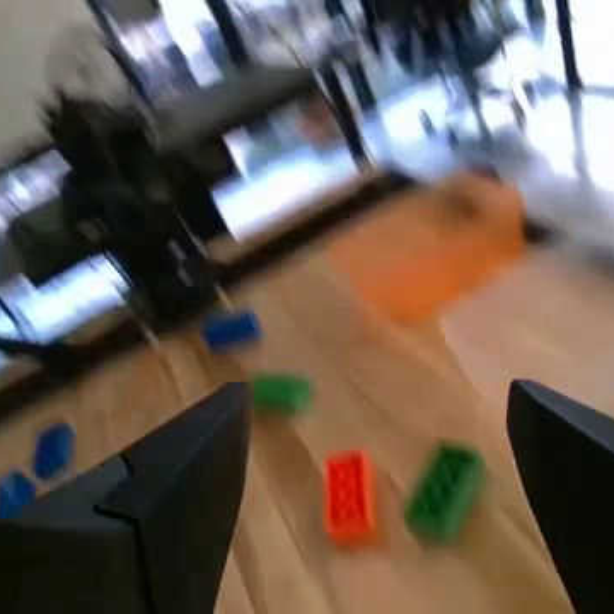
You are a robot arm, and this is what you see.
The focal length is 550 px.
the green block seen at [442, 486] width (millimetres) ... 40
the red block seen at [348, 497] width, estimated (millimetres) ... 38
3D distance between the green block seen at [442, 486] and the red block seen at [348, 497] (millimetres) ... 67
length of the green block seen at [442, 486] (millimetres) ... 71
